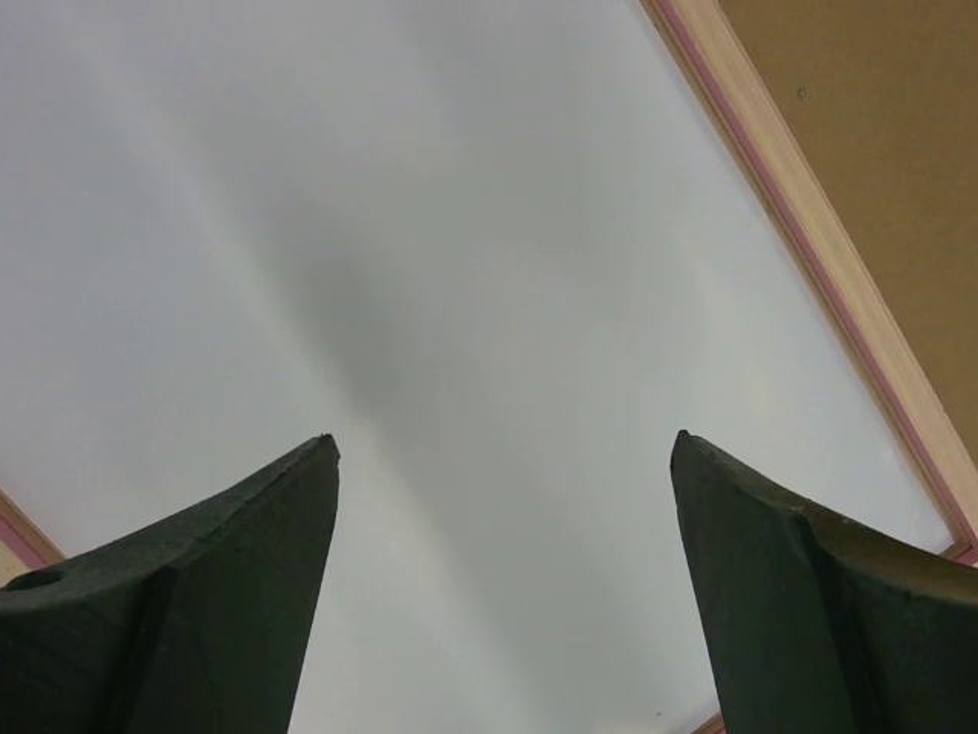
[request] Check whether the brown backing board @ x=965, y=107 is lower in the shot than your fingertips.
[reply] No.
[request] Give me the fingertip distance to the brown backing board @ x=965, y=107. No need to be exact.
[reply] I'd put it at 26 centimetres.
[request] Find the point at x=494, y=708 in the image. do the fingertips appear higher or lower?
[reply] In the image, the fingertips appear higher than the point at x=494, y=708.
